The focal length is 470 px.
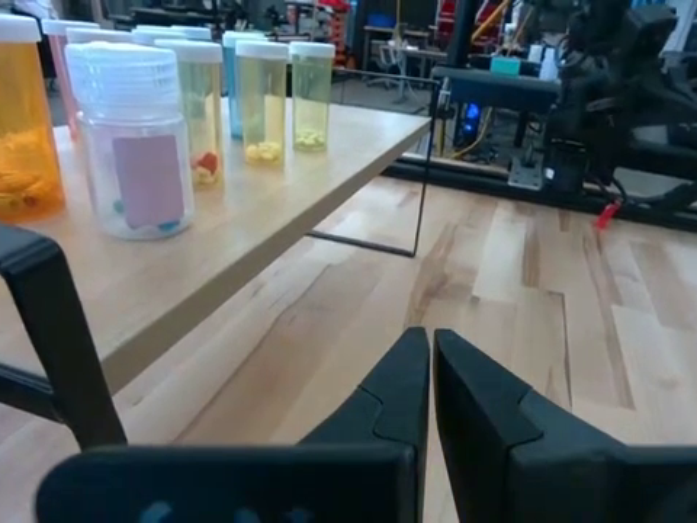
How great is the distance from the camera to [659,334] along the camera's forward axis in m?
0.447

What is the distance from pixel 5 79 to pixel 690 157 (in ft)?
3.988

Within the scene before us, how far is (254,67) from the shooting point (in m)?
0.300

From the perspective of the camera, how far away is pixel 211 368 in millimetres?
372

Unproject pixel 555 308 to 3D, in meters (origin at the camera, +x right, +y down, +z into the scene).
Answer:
(0.217, 0.049, 0.474)

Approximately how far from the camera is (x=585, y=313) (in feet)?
1.543

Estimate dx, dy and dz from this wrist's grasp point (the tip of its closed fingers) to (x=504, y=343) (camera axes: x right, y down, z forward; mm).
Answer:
(124, 55, 311)

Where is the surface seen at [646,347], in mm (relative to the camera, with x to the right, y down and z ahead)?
(289, 84, 429)

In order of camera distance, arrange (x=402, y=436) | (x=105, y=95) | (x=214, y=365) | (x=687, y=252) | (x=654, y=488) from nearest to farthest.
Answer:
(x=654, y=488) → (x=402, y=436) → (x=105, y=95) → (x=214, y=365) → (x=687, y=252)

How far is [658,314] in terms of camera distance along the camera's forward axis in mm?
480

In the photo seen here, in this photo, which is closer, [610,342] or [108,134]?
[108,134]

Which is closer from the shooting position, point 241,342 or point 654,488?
point 654,488

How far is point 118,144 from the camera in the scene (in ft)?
0.656

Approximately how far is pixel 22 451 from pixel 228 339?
0.510 ft

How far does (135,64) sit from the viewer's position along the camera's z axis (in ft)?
0.633

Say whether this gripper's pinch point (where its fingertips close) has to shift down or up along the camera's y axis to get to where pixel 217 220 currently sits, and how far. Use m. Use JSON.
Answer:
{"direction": "up", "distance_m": 0.041}

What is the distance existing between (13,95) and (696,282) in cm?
66.8

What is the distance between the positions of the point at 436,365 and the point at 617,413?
340mm

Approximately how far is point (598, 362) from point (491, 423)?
0.407 m

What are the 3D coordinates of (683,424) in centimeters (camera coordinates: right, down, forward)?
(26.3, 12.9, 34.3)

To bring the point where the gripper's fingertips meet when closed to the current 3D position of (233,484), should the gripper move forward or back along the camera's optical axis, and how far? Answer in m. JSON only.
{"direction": "back", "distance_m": 0.072}

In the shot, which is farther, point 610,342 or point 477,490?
point 610,342

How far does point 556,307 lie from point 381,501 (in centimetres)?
49.3

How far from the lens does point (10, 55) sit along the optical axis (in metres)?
0.189

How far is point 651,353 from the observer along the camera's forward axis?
421 millimetres

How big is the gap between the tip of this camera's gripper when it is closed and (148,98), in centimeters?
16.0

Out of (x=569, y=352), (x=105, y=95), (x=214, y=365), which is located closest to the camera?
(x=105, y=95)
